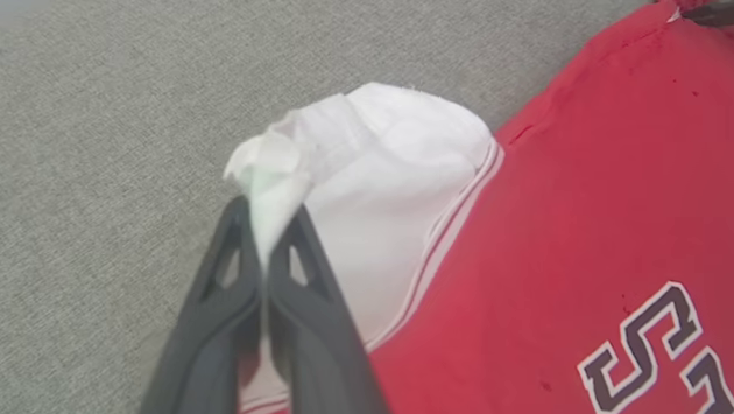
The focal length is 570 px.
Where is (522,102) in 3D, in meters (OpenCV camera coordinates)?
(0.080, -0.055, 0.306)

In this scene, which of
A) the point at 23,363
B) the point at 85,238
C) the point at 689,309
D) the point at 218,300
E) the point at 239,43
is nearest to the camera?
the point at 218,300

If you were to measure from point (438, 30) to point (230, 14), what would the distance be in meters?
0.119

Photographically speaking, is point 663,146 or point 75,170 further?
point 663,146

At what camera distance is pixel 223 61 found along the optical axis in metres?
0.295

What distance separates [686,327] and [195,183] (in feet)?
0.730

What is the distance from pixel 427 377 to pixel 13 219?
0.188 meters

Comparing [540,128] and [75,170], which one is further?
[540,128]

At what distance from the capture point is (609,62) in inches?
12.80

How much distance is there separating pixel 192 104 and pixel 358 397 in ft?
0.789

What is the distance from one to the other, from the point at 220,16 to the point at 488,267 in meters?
0.200

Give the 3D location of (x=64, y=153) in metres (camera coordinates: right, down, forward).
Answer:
(-0.144, -0.025, 0.255)

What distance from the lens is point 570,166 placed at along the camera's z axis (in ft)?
0.953

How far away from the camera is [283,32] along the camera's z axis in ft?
1.021

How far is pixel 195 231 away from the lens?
24.4 centimetres

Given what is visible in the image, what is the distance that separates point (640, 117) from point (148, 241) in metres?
0.253

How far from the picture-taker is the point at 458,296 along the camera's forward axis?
251 millimetres

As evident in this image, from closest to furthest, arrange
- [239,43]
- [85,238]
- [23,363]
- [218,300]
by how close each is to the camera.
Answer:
[218,300]
[23,363]
[85,238]
[239,43]

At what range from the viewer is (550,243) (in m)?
0.270

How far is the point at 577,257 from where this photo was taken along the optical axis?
0.269 metres

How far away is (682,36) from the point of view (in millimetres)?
348

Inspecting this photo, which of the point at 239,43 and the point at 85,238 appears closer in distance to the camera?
the point at 85,238

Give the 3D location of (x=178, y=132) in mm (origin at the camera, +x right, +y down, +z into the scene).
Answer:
(-91, -36, 268)
